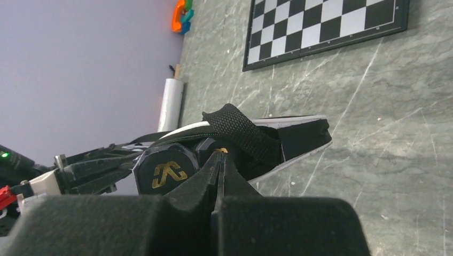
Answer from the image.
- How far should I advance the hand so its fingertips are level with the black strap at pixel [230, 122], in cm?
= 2.0
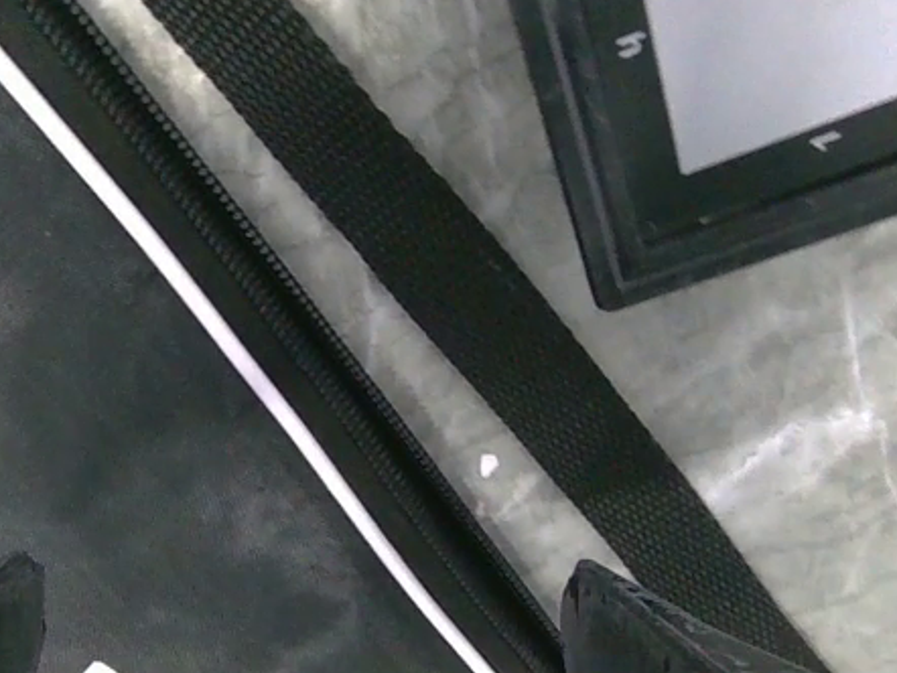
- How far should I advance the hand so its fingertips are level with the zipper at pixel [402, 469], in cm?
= 1.9
